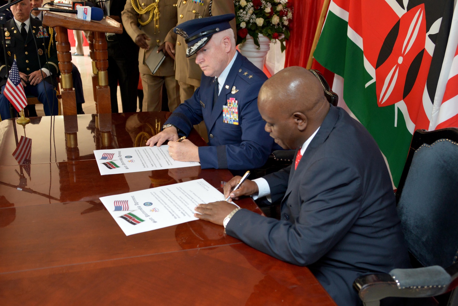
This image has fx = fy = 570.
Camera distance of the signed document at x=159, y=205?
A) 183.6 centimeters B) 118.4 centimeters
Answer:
A
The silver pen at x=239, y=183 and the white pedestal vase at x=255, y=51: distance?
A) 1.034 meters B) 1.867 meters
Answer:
B
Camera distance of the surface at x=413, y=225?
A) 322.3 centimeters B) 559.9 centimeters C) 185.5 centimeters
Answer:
C
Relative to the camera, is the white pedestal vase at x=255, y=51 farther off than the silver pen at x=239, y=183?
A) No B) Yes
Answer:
B
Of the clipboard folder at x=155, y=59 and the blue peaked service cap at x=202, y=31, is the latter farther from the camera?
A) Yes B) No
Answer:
B
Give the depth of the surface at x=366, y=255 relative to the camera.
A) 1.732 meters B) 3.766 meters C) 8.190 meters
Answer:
A
